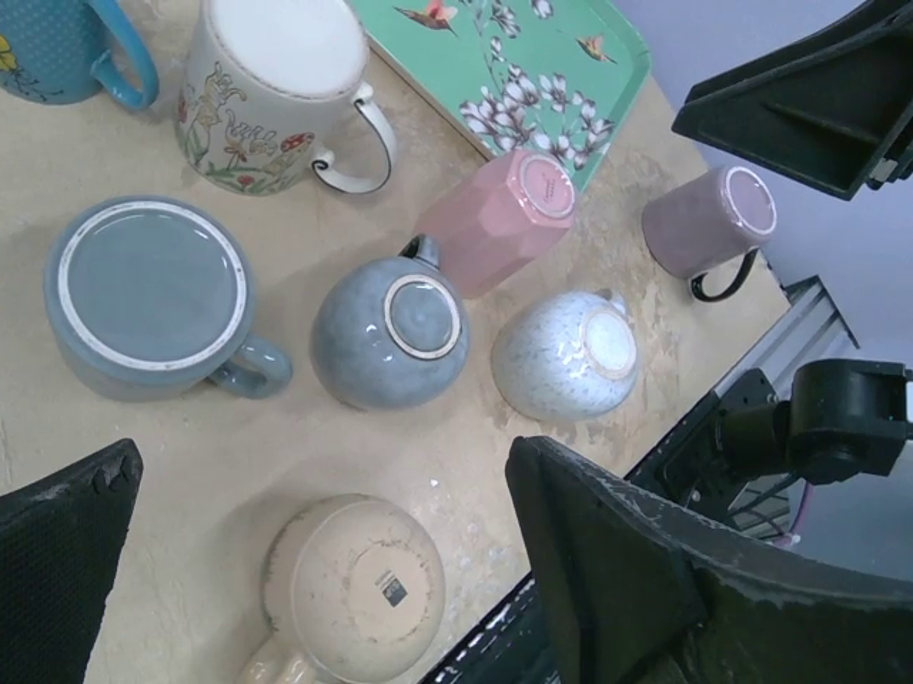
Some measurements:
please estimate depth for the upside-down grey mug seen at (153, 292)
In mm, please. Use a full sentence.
From where the picture was taken, the upside-down grey mug seen at (153, 292) is about 305 millimetres away.
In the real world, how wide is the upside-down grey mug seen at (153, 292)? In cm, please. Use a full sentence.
The upside-down grey mug seen at (153, 292) is approximately 9.9 centimetres in width.
